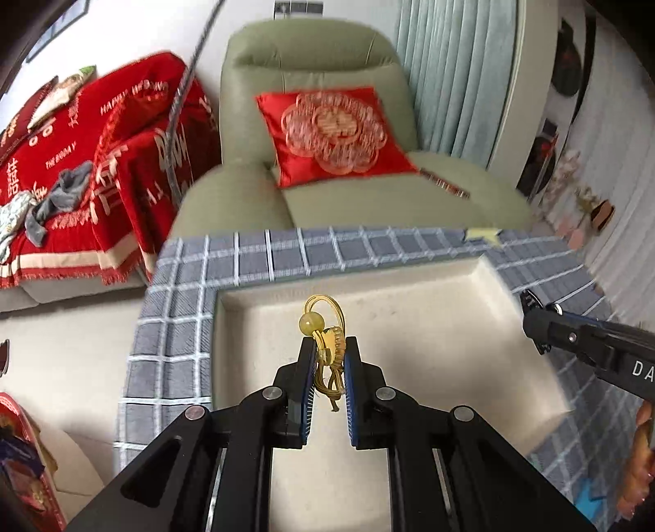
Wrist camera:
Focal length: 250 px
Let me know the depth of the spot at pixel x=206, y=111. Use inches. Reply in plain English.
The depth of the spot at pixel x=206, y=111 is 34.9 inches.
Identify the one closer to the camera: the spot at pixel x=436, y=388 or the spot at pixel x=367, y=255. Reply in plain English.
Comparing the spot at pixel x=436, y=388 with the spot at pixel x=367, y=255, the nearer to the camera is the spot at pixel x=436, y=388.
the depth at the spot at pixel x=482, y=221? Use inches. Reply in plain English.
From the lens, the spot at pixel x=482, y=221 is about 21.0 inches away.
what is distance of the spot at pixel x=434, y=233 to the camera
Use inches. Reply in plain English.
The distance from the camera to the spot at pixel x=434, y=233 is 13.3 inches.
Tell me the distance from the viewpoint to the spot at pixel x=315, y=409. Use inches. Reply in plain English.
The distance between the lens and the spot at pixel x=315, y=409 is 6.8 inches.
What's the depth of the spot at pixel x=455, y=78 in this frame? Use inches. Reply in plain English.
The spot at pixel x=455, y=78 lies at roughly 26.0 inches from the camera.
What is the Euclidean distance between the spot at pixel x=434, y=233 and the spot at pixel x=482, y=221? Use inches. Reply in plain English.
The segment joining the spot at pixel x=434, y=233 and the spot at pixel x=482, y=221 has a length of 12.2 inches.
